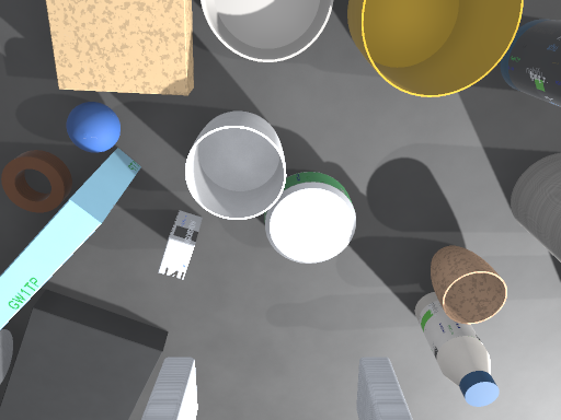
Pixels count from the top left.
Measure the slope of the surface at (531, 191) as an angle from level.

90 deg

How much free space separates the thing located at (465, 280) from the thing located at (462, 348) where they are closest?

0.3 in

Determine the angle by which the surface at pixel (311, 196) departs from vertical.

90 deg

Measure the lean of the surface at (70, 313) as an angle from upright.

0 deg

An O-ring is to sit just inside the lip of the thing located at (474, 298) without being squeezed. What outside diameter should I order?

2.2 in

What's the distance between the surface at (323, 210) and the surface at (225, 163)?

4.0 in

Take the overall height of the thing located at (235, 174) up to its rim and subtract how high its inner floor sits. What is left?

2.1 in

